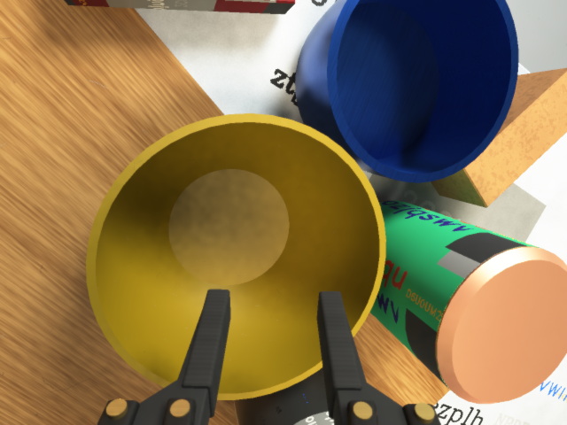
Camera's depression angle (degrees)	70
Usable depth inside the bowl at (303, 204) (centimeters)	6.6
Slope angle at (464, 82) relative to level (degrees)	87
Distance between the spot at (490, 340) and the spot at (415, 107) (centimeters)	14.9
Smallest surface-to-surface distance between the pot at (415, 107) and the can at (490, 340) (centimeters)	2.1
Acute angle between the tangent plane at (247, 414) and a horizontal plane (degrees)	90
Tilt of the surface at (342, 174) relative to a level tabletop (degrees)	84
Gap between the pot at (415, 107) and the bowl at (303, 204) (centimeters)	0.7
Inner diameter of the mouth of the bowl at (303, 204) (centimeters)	12.5
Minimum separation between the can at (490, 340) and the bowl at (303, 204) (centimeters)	0.6
